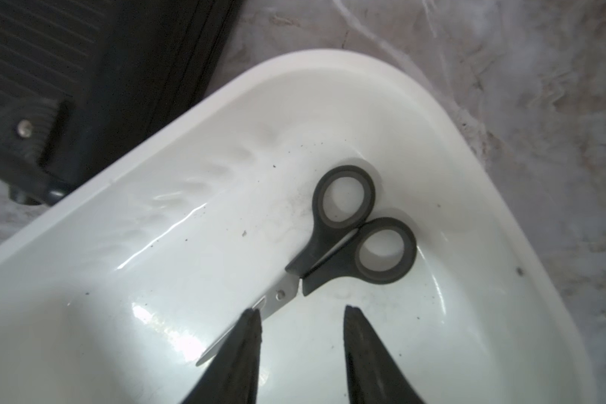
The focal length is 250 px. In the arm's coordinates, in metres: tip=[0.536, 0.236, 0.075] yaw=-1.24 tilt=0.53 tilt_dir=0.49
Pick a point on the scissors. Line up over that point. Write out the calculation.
Scissors: at (309, 268)
Going straight down, the gripper lands at: (312, 279)
Gap right in the picture: about -0.002 m
Gap up in the picture: about 0.006 m
Picture right, in the arm's axes = (cos(yaw), sin(yaw)) = (cos(-1.24), sin(-1.24)) = (0.325, -0.946)
Picture up, in the arm's axes = (-sin(yaw), cos(yaw)) = (0.946, 0.325)
Move = gap right * picture right + gap up * picture up = -0.002 * (0.325, -0.946) + 0.006 * (0.946, 0.325) = (0.005, 0.004) m
Goal = tip + move = (0.536, 0.236) + (0.005, 0.004) = (0.541, 0.240) m
Distance to move = sqrt(0.005^2 + 0.004^2) = 0.006 m
Lined up before moving (within 0.02 m)? 0.006 < 0.02, so yes
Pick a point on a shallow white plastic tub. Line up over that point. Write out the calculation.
Shallow white plastic tub: at (86, 315)
Going straight down, the gripper lands at: (312, 279)
Gap right in the picture: about -0.142 m
Gap up in the picture: about -0.027 m
Picture right, in the arm's axes = (cos(yaw), sin(yaw)) = (cos(-1.24), sin(-1.24)) = (0.325, -0.946)
Picture up, in the arm's axes = (-sin(yaw), cos(yaw)) = (0.946, 0.325)
Move = gap right * picture right + gap up * picture up = -0.142 * (0.325, -0.946) + (-0.027) * (0.946, 0.325) = (-0.072, 0.126) m
Goal = tip + move = (0.536, 0.236) + (-0.072, 0.126) = (0.464, 0.362) m
Distance to move = sqrt((-0.072)^2 + 0.126^2) = 0.145 m
Lined up before moving (within 0.02 m)? 0.145 >= 0.02, so no
